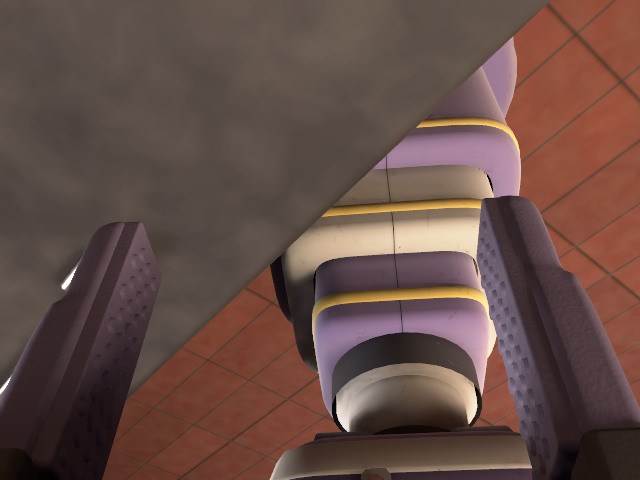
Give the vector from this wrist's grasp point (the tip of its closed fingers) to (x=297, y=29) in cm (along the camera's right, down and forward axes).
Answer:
(-0.8, -8.5, 11.9)

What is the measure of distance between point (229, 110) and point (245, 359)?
4.474 feet

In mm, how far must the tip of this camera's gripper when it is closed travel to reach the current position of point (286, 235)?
191

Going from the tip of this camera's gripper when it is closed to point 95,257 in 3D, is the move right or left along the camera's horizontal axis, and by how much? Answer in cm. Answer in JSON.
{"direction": "left", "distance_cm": 4.2}

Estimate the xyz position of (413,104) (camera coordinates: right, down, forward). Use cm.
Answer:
(4.1, -6.0, 27.1)

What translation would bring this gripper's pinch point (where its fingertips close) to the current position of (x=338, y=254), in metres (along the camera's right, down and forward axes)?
(0.018, 0.013, 0.399)

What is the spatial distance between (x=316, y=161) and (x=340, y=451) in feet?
0.65

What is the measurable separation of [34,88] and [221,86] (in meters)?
0.08

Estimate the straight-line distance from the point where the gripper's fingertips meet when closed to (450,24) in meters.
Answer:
0.15

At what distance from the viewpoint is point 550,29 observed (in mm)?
1009

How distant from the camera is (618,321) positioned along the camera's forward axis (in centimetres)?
146.9

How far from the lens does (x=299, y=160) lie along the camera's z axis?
11.43 inches

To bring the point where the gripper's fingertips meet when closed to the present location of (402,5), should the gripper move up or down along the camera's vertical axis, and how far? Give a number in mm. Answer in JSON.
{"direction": "up", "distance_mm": 92}

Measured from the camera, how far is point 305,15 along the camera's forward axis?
9.67 inches

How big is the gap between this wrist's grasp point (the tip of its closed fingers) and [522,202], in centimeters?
4.3

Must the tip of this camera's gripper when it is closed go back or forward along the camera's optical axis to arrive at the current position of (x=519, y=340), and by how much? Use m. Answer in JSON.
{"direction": "back", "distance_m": 0.032}

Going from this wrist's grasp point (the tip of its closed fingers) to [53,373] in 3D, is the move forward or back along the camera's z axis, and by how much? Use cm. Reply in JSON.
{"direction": "back", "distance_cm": 3.3}

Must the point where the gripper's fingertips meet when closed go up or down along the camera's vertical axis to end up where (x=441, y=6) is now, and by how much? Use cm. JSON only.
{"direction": "up", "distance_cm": 9.2}

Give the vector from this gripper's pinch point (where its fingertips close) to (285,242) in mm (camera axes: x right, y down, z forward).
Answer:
(-17, 1, 195)

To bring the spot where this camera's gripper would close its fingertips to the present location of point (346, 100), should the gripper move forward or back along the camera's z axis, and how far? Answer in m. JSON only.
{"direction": "forward", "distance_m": 0.139}
